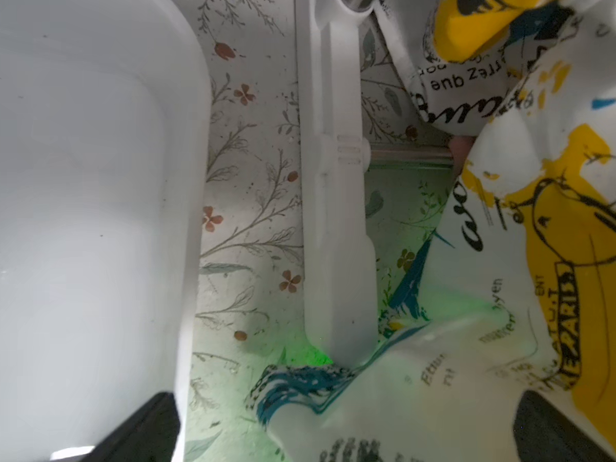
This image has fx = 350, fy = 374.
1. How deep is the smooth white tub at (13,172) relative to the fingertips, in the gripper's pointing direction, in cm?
Approx. 9.1 cm.
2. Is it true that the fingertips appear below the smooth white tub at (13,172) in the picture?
Yes.
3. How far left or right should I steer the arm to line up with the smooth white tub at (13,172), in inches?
6.2 in to the left.
